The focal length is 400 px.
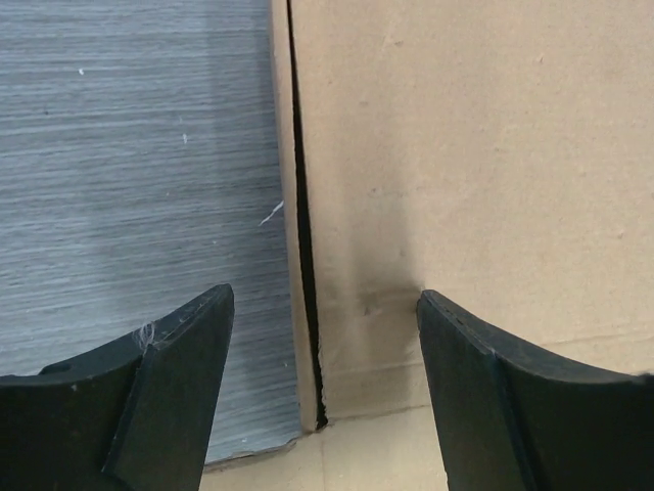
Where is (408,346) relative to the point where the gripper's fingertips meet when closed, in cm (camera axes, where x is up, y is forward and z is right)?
(-2.1, 0.5, 3.3)

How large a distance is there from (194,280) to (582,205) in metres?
0.177

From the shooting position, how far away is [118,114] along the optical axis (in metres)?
0.190

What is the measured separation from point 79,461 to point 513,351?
84mm

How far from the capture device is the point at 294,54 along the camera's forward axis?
14.6 cm

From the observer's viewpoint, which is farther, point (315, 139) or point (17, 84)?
point (17, 84)

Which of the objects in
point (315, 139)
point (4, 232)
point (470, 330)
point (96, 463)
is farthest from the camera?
point (4, 232)

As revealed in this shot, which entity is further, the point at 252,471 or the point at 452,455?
the point at 252,471

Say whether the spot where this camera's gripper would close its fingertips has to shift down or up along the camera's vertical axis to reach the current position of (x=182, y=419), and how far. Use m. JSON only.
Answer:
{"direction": "down", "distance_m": 0.026}

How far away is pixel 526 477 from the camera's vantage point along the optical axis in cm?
7.2

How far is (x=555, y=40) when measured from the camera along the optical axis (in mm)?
163

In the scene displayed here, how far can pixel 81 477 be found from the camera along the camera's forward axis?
6.5 centimetres

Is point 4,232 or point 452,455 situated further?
point 4,232

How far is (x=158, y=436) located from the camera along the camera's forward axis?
0.282 ft

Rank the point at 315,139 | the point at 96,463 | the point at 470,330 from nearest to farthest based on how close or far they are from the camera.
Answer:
the point at 96,463
the point at 470,330
the point at 315,139

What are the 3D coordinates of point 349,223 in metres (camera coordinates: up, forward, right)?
(0.009, 0.150, 0.008)

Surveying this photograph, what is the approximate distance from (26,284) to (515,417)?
0.207 meters

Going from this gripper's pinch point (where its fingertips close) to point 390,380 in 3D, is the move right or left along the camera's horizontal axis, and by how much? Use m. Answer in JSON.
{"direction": "right", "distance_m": 0.027}

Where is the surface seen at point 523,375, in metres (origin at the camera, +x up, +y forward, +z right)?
(-0.023, 0.070, 0.034)

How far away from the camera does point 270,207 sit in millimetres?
203

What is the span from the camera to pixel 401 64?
0.153 meters

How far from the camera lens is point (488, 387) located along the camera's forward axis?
83 millimetres

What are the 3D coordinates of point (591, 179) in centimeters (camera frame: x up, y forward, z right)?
(2.8, 16.4, 11.0)

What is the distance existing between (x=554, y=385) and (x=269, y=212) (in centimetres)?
16.1

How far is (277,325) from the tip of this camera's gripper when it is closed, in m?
0.063

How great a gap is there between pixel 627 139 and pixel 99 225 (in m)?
0.239

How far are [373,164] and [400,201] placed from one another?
17mm
